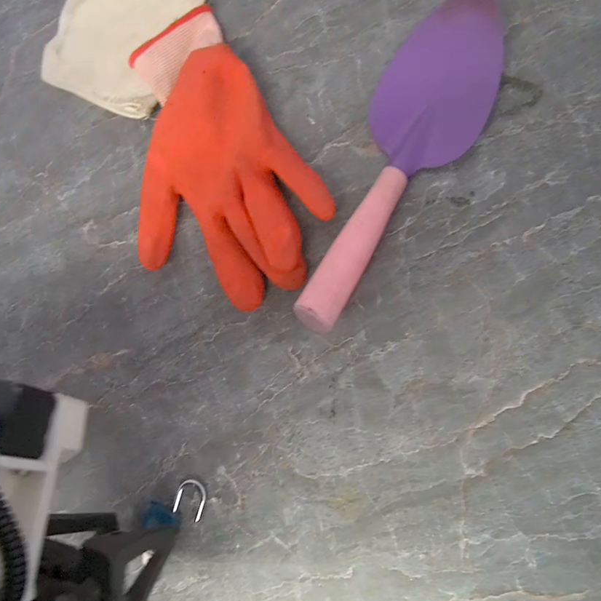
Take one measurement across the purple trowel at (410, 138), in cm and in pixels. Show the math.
True size: about 20.7 cm
Opposite edges: (300, 318), (496, 0)
Size in the image = sqrt((496 - 300)^2 + (318 - 0)^2) = 374 px
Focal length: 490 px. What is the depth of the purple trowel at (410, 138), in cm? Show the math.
Depth = focal length * true size / size in the image = 490 * 20.7 / 374 = 27.1 cm
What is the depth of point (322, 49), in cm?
33.5
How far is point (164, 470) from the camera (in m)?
0.34
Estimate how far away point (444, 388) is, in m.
0.29
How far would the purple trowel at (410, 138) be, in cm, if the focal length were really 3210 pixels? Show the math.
Depth = focal length * true size / size in the image = 3210 * 20.7 / 374 = 177.7 cm
